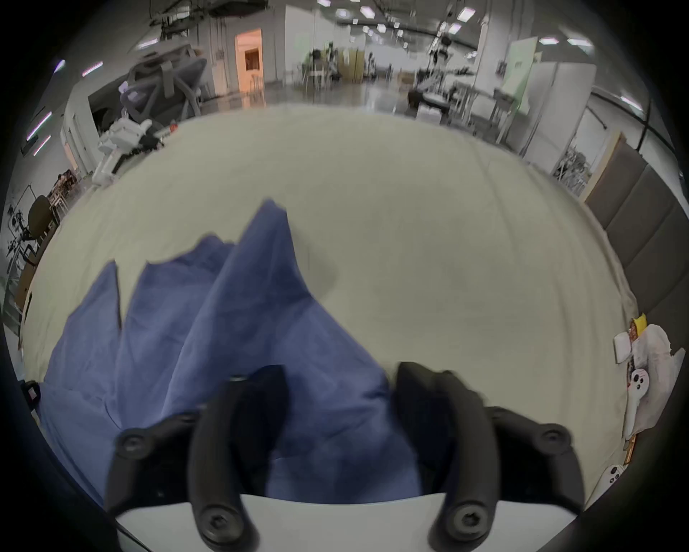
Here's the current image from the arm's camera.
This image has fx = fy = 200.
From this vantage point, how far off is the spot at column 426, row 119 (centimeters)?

Somewhere near 203.0 centimeters.

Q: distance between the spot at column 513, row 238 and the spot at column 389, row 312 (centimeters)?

Somewhere around 19.5 centimeters.

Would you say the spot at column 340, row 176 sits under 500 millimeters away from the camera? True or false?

true

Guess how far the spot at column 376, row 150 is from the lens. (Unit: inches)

11.0 inches, roughly.

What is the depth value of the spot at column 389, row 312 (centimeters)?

Approximately 13.6 centimeters.

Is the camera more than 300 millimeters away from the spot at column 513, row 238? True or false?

false

